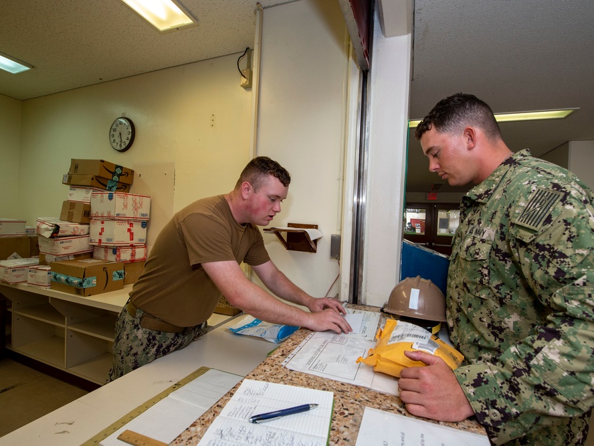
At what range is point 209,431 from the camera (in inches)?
19.9

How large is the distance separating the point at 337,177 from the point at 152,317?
1.19 meters

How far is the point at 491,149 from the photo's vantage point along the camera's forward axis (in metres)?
0.96

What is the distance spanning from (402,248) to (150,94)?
2758 millimetres

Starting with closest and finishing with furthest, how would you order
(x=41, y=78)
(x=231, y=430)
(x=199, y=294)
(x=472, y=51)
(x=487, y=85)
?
(x=231, y=430) → (x=199, y=294) → (x=472, y=51) → (x=487, y=85) → (x=41, y=78)

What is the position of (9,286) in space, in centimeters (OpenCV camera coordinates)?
(-264, 58, 264)

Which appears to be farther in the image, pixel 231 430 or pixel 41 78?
pixel 41 78

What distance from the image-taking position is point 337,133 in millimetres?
1620

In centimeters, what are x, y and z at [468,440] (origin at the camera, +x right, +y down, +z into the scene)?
(32, 40, 52)

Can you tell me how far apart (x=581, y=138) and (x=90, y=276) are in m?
5.39

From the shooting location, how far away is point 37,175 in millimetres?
3572

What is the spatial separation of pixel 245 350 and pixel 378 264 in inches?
31.3

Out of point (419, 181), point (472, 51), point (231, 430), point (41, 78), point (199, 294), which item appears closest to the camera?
point (231, 430)

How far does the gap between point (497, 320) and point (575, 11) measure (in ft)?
5.91

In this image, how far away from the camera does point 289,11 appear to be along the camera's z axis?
1.80 metres

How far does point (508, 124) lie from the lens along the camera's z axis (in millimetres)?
3184

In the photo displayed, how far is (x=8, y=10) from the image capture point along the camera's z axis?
2.09m

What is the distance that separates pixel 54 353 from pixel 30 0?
289 centimetres

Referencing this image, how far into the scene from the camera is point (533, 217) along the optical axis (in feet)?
2.23

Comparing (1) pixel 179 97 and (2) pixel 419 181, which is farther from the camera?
(2) pixel 419 181

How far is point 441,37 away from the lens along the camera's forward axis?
1.79m

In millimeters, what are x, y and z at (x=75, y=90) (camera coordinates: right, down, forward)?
(-2562, -1529, 3316)

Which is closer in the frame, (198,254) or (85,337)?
(198,254)
